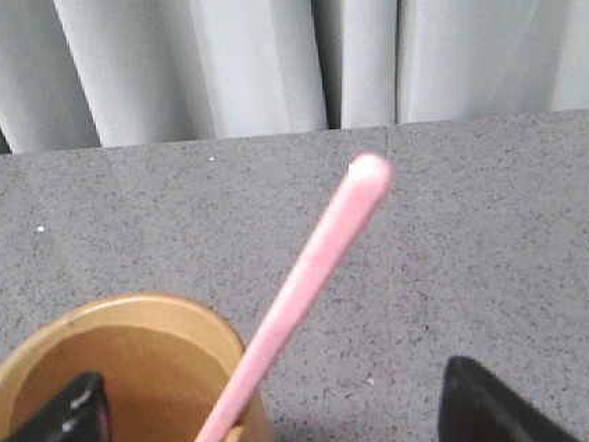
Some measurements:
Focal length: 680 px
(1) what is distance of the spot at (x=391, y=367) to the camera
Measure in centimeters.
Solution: 34.7 centimeters
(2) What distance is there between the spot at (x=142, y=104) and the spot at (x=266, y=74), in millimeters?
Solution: 108 millimeters
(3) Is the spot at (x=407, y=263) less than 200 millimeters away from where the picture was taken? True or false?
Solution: false
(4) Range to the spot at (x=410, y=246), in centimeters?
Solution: 41.4 centimeters
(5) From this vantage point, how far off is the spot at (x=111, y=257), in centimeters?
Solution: 44.5 centimeters
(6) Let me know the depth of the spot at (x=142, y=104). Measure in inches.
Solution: 21.2 inches
